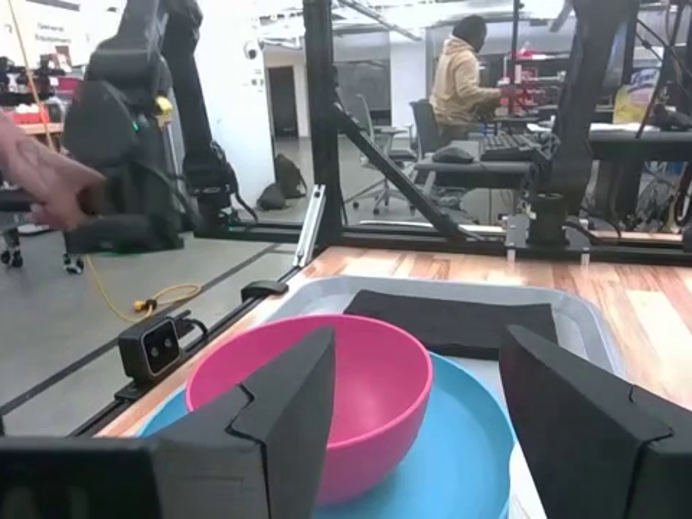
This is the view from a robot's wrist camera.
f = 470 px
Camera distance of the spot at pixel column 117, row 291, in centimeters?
270.8
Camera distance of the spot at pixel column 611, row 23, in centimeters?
54.2
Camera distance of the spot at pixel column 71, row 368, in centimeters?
200.6
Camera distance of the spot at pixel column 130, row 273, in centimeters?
298.6
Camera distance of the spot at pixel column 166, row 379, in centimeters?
46.0
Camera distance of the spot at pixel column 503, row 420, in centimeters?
32.7
